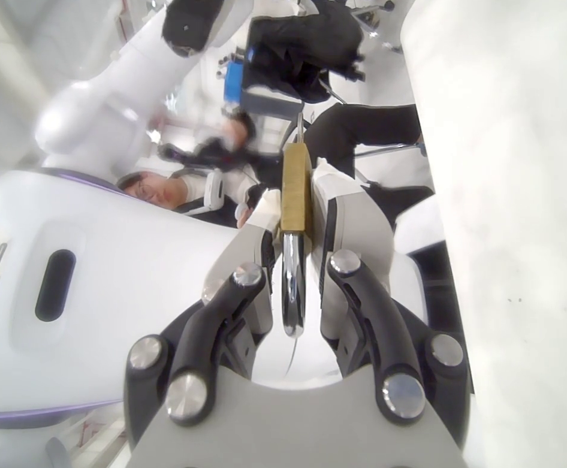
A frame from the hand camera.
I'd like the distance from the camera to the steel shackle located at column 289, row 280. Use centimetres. Roughly 9.1 cm
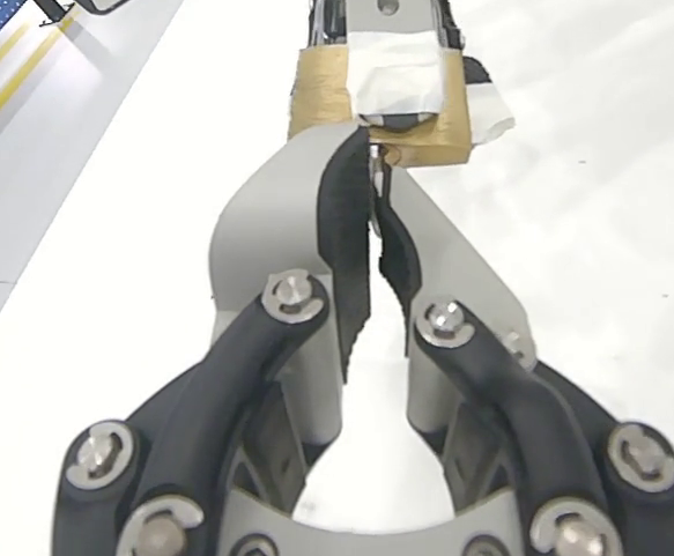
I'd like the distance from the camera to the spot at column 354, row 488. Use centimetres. Roughly 29.6 cm
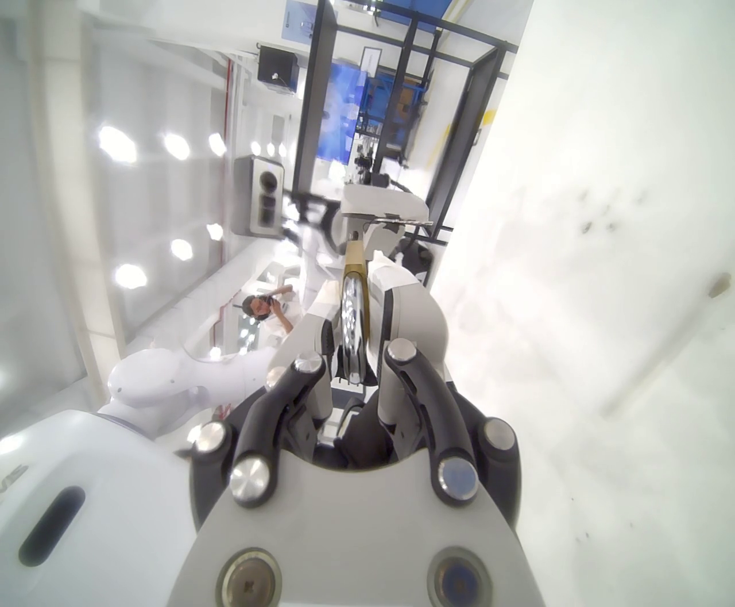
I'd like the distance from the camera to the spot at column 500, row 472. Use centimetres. Roughly 6.4 cm
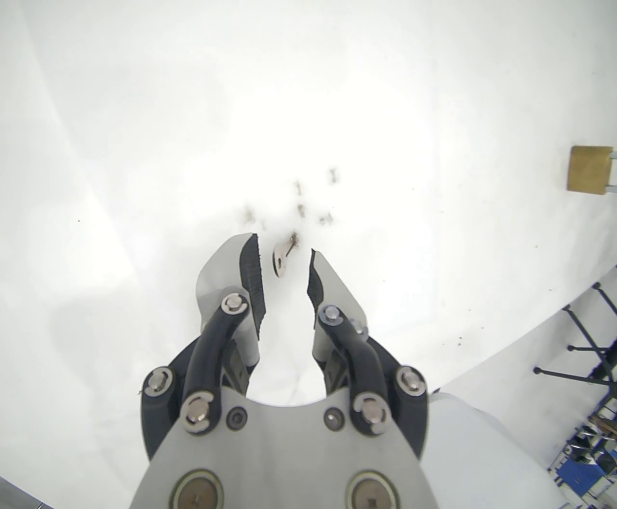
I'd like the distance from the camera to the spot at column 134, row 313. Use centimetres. Roughly 13.5 cm
